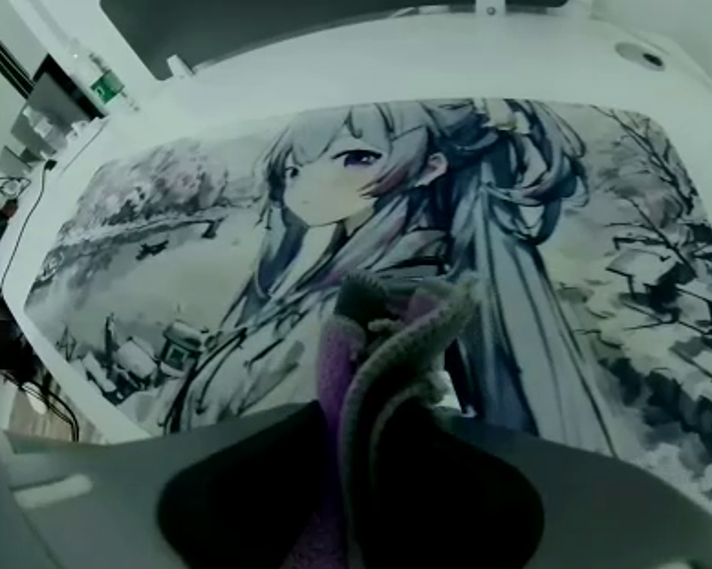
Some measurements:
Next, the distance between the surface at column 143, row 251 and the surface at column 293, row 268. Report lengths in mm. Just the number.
174
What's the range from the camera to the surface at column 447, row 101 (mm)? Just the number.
199
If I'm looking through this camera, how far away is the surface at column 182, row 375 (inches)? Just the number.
6
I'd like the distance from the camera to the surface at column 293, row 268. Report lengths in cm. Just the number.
17
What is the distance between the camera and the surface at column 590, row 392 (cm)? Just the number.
10
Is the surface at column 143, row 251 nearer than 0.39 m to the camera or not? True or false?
True.
